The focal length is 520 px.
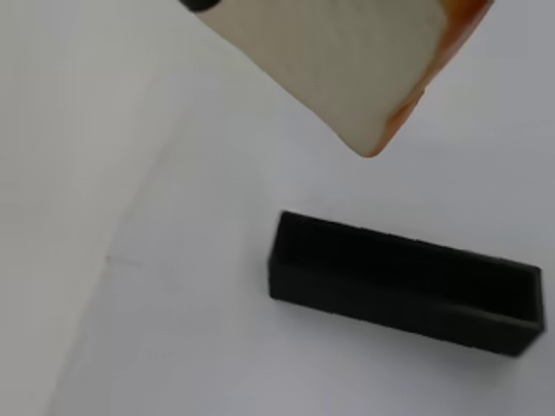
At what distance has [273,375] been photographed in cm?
24.3

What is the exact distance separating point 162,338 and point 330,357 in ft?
0.267

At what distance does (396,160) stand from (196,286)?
141mm

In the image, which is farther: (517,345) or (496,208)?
(496,208)

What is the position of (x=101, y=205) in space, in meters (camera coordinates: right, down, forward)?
(-0.109, -0.002, 0.324)

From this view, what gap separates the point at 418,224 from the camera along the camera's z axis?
0.953ft

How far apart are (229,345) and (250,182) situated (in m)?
0.101

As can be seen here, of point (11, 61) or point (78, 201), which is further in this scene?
point (11, 61)

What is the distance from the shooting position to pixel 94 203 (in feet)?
1.074

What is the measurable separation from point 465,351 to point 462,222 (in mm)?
73

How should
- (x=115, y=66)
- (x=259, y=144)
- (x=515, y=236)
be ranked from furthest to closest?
1. (x=115, y=66)
2. (x=259, y=144)
3. (x=515, y=236)

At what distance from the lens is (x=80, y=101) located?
0.396 metres

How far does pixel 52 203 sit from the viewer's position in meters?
0.332

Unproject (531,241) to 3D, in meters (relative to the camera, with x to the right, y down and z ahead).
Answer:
(0.135, 0.018, 0.284)

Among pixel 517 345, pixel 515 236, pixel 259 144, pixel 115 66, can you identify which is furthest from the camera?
pixel 115 66

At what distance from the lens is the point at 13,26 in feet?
1.467

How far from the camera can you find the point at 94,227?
0.313 m

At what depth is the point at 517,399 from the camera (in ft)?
0.782

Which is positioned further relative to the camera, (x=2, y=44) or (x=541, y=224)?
(x=2, y=44)

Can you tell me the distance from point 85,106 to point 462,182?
27.0 cm

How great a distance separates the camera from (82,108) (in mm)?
390

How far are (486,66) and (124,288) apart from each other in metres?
0.287

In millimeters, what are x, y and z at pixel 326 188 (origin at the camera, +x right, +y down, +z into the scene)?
(27, -12, 307)
